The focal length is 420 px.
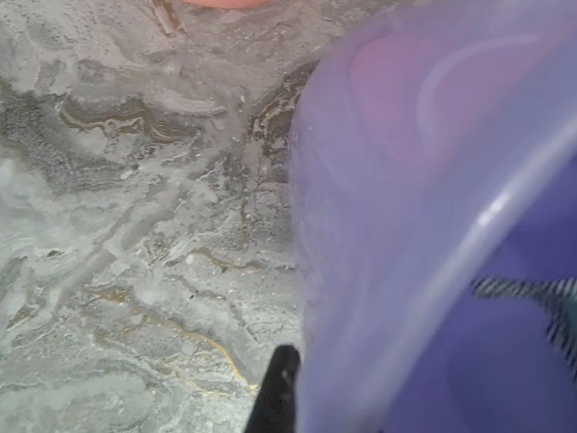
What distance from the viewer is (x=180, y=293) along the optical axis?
25.9 cm

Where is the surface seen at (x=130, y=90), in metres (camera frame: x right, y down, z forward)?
(-0.100, -0.076, 0.265)

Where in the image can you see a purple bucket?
[567, 73]

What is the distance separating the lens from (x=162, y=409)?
0.834 feet

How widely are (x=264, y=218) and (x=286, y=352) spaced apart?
0.166 m

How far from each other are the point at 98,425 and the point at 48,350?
1.87 inches

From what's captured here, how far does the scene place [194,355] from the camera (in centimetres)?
25.7

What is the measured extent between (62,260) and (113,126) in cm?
7.9

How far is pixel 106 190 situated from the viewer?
26.3 cm

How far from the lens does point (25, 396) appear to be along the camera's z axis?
0.257 m

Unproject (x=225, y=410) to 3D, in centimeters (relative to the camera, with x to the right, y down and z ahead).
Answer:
(-3.3, 9.7, 25.5)

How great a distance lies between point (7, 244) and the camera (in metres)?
0.265

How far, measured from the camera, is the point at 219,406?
0.837ft

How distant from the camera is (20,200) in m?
0.266

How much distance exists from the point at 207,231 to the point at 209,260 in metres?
0.016
